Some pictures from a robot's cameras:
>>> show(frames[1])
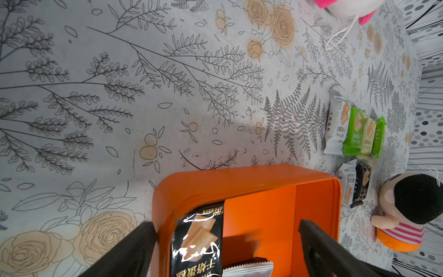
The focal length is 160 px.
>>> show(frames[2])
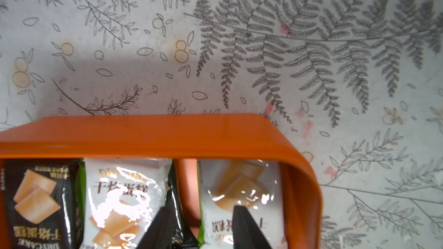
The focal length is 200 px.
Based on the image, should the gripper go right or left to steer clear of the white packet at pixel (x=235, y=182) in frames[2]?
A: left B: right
A
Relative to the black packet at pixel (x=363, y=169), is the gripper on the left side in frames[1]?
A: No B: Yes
B
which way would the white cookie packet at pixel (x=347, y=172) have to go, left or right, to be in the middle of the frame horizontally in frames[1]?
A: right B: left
B
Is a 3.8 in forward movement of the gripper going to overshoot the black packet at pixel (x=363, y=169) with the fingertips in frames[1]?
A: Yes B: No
B
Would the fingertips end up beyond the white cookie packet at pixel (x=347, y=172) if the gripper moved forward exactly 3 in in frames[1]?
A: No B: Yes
A
